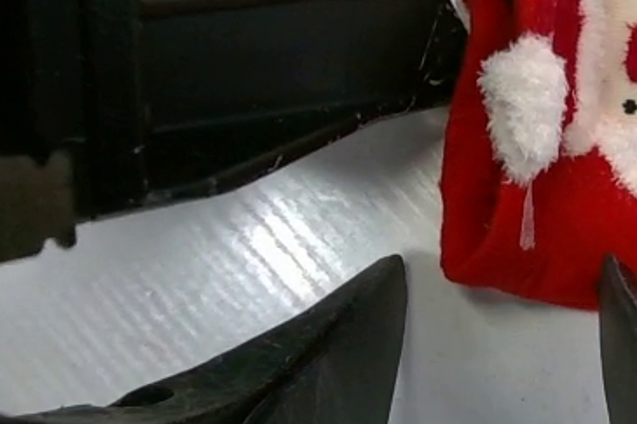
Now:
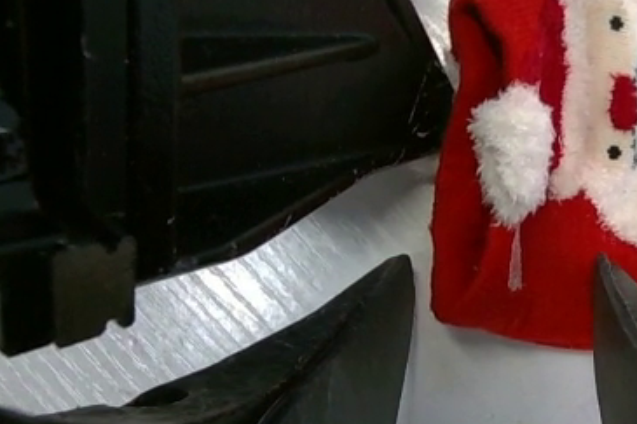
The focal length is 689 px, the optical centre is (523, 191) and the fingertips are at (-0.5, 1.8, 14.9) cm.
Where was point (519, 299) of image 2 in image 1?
[531, 258]
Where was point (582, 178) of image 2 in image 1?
[595, 134]
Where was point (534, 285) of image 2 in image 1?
[547, 244]
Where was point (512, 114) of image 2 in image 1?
[523, 66]
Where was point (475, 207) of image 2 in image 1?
[486, 163]
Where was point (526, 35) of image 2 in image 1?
out of view
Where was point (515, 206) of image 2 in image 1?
[527, 163]
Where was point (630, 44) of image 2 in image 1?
out of view
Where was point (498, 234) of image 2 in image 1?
[509, 192]
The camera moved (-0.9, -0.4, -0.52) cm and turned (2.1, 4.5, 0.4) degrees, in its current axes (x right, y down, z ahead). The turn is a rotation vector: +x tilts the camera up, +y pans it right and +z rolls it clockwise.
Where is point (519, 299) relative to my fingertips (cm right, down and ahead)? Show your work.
Same point in image 1: (531, 258)
Lens distortion: small
With the camera's turn undone = (531, 258) rotated by (-2.1, -4.5, -0.4) degrees = (477, 284)
Parallax in x = 477 - 519 = -42 px
Pixels from centre = 477 - 523 = -46 px
Depth = (focal length × move right - pixels from centre × move ahead) / parallax = (689 × (-0.9) - (-46) × (-0.52)) / (-42) = (-620.1 - 23.92) / (-42) = -644.02 / (-42) = 15.3 cm
Right of the camera = (x - centre x) × depth / focal length = (519 - 523) × 15.3 / 689 = -0.1 cm
Down from the camera = (y - centre y) × depth / focal length = (299 - 191) × 15.3 / 689 = 2.4 cm
Offset = (right, down, depth) - fingertips = (-0.1, 2.4, 15.3) - (-0.5, 1.8, 14.9) = (0.4, 0.6, 0.4) cm
Would the fingertips close on that exact spot? yes
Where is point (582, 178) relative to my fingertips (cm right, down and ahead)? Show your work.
Same point in image 1: (595, 134)
Lens distortion: small
With the camera's turn undone = (595, 134) rotated by (-2.1, -4.5, -0.4) degrees = (540, 159)
Parallax in x = 540 - 582 = -42 px
Pixels from centre = 540 - 523 = 17 px
Depth = (focal length × move right - pixels from centre × move ahead) / parallax = (689 × (-0.9) - 17 × (-0.52)) / (-42) = (-620.1 - (-8.84)) / (-42) = -611.26 / (-42) = 14.6 cm
Right of the camera = (x - centre x) × depth / focal length = (582 - 523) × 14.6 / 689 = 1.3 cm
Down from the camera = (y - centre y) × depth / focal length = (178 - 191) × 14.6 / 689 = -0.3 cm
Offset = (right, down, depth) - fingertips = (1.3, -0.3, 14.6) - (-0.5, 1.8, 14.9) = (1.8, -2.1, -0.3) cm
Would the fingertips close on that exact spot? maybe
